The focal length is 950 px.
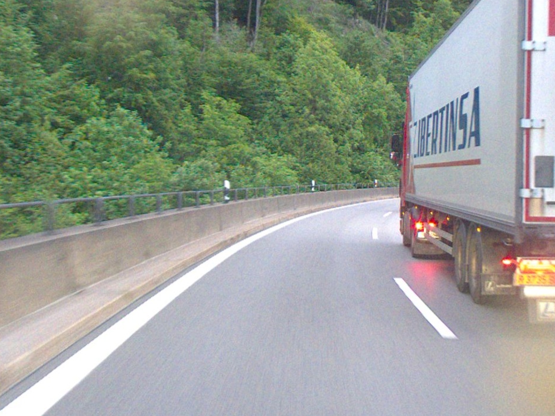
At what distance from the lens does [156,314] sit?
434 inches

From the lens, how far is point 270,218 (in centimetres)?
3599

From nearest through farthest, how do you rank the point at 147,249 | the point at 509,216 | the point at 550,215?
the point at 550,215, the point at 509,216, the point at 147,249

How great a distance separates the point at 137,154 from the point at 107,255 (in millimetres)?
60574

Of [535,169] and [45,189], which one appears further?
[45,189]

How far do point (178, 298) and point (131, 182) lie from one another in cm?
5999

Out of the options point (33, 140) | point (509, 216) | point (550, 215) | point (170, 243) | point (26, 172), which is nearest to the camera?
point (550, 215)

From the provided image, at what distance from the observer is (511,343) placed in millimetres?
9423

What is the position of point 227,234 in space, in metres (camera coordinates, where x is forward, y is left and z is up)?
(25.26, 1.33, -0.67)

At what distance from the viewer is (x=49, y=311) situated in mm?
10201

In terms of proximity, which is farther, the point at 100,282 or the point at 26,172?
the point at 26,172

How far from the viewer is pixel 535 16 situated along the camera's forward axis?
886 centimetres

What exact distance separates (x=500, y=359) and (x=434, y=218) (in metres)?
9.37

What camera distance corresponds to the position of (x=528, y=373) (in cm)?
862

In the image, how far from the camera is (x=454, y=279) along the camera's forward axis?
16.0 metres

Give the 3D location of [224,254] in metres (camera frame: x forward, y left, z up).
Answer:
(20.28, 1.11, -0.93)

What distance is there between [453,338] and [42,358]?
13.5 ft

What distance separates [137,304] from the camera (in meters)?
11.8

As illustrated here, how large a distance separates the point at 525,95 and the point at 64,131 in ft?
231

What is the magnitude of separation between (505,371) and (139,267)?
8.85 m

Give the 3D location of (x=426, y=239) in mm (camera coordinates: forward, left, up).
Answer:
(19341, -3034, -605)

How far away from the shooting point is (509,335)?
9.67 m

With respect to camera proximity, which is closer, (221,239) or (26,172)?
(221,239)
